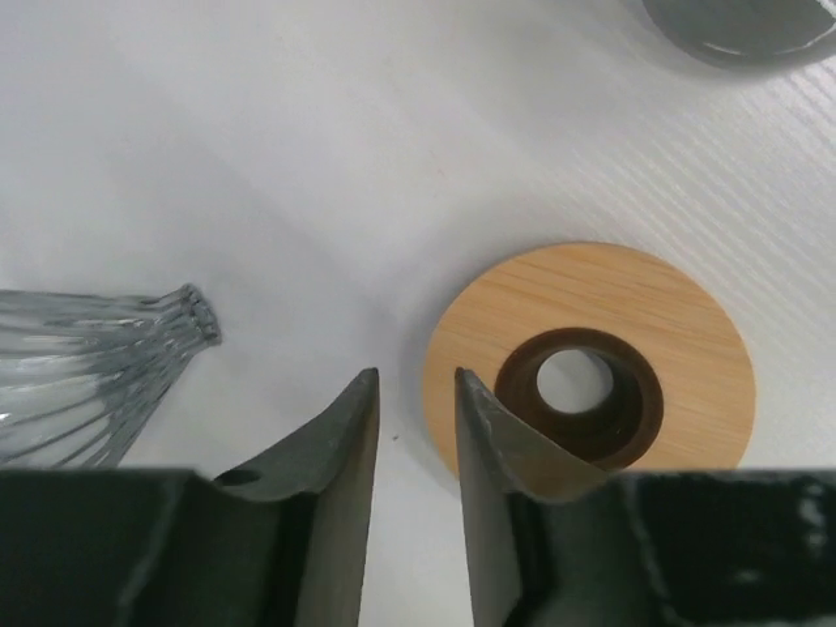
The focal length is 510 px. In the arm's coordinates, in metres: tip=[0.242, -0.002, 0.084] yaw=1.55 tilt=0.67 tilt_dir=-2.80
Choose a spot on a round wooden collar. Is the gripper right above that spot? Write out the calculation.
Round wooden collar: pixel (677, 410)
Where the gripper would land: (454, 329)
Gap right in the image ≈ 0.083 m
Gap up in the image ≈ -0.025 m
Image right, in the arm's axes = (cos(yaw), sin(yaw)) = (cos(1.55), sin(1.55)) = (0.021, 1.000)
Image up, in the arm's axes = (-sin(yaw), cos(yaw)) = (-1.000, 0.021)
Move = gap right * image right + gap up * image up = 0.083 * (0.021, 1.000) + (-0.025) * (-1.000, 0.021) = (0.027, 0.082) m
New position = tip + move = (0.242, -0.002) + (0.027, 0.082) = (0.269, 0.080) m
Distance to move = sqrt(0.027^2 + 0.082^2) = 0.086 m
Lined up (within 0.02 m)? 0.086 >= 0.02, so no
